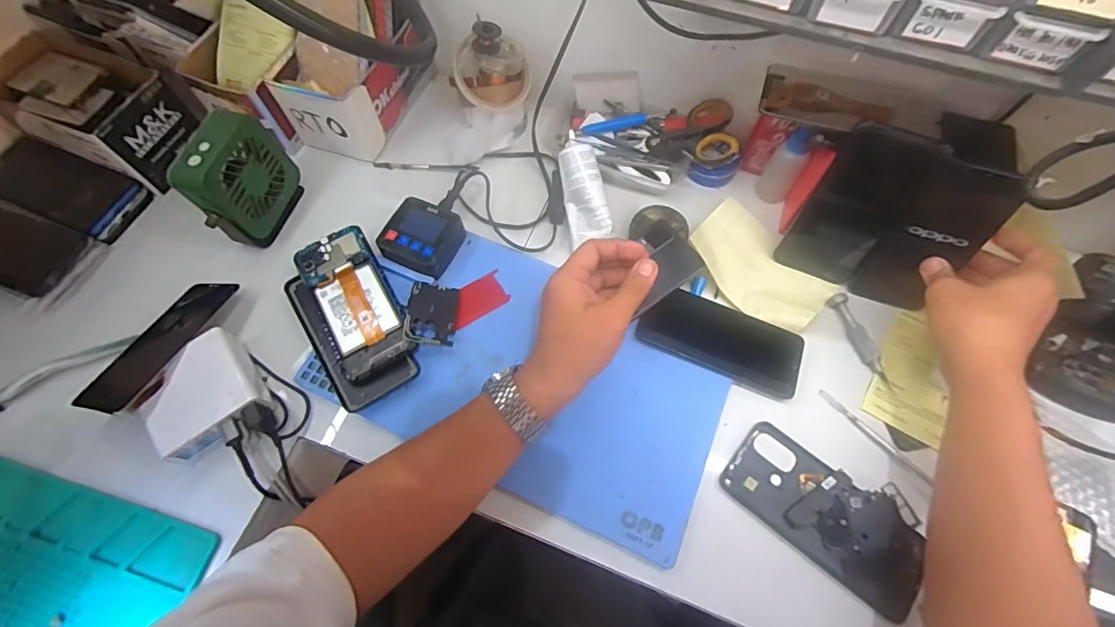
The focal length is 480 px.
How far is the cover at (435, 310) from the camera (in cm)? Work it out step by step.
Edges: (431, 283), (431, 344)
True span across the view: about 6.0 cm
Span in pixels = 344 - 283 = 61 px
Distance = focal length * true span / span in pixels = 480 * 6.0 / 61 = 47.2 cm
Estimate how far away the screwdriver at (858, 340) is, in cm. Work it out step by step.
Edges: (833, 294), (891, 387)
True span across the view: about 11.0 cm
Span in pixels = sqrt((891 - 833)^2 + (387 - 294)^2) = 110 px
Distance = focal length * true span / span in pixels = 480 * 11.0 / 110 = 48.0 cm
